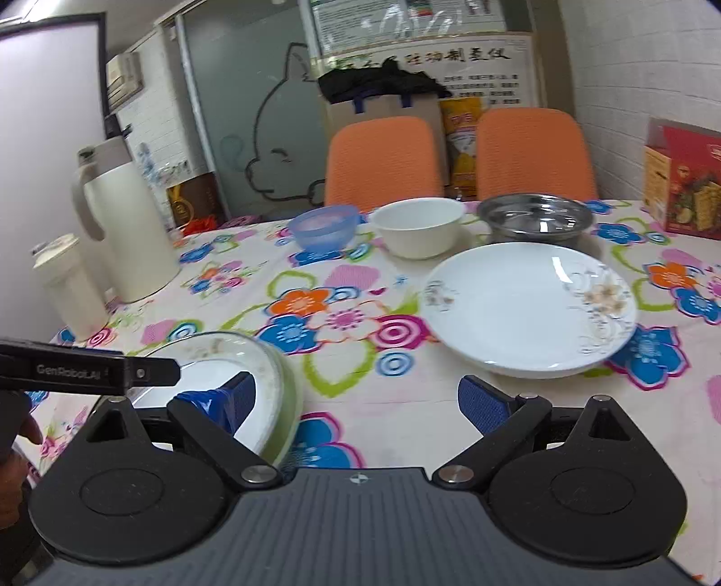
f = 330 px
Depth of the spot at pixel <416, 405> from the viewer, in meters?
0.213
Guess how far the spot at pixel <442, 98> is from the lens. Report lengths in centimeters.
109.9
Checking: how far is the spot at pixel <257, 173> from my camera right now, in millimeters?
1639
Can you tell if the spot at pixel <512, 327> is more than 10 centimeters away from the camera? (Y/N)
Y
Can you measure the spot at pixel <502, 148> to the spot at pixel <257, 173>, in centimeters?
125.7
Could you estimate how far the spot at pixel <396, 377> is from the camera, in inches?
9.4
